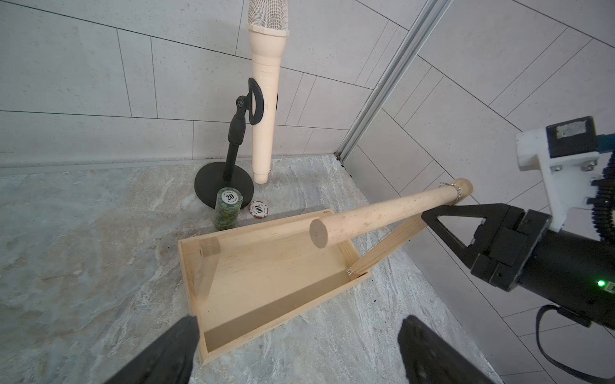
To center on the wooden tray at [266, 276], the arm must translate left.
Only counting the approach direction, the wooden tray at [266, 276] is forward of the fingertip plane by 198 millimetres.
